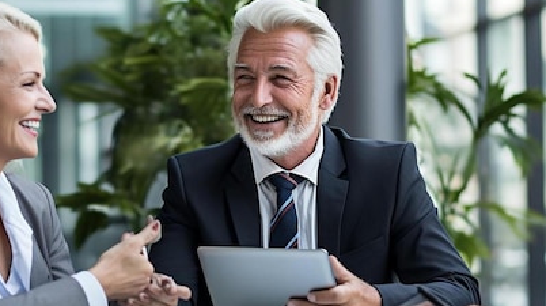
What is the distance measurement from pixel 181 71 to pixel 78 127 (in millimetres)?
3283

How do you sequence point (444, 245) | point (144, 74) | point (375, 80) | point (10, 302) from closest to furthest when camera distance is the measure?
point (10, 302), point (444, 245), point (375, 80), point (144, 74)

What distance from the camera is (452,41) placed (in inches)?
385

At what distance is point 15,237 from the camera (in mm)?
2686

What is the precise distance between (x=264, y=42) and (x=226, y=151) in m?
0.28

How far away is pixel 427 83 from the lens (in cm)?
572

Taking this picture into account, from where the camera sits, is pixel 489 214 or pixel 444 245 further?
pixel 489 214

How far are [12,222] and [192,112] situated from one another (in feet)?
10.8

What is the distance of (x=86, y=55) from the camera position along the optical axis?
9380 mm

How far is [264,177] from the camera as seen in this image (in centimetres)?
299

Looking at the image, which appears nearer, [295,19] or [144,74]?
[295,19]

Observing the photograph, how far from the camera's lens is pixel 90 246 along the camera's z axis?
9335mm

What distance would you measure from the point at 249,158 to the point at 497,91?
321cm

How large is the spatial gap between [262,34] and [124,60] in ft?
11.1

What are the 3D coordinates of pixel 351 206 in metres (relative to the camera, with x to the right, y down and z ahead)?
(0.18, 0.12, 2.96)

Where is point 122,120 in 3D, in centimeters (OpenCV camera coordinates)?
(-77, -17, 648)

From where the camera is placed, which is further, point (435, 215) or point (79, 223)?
point (79, 223)

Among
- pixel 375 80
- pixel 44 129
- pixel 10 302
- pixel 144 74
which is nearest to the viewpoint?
pixel 10 302

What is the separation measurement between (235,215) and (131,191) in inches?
140

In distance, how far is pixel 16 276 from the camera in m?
2.66

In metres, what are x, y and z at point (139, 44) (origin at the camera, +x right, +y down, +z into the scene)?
(-0.68, -0.56, 6.45)

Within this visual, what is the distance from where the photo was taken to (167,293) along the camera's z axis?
2567 mm

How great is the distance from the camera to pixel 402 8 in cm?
531
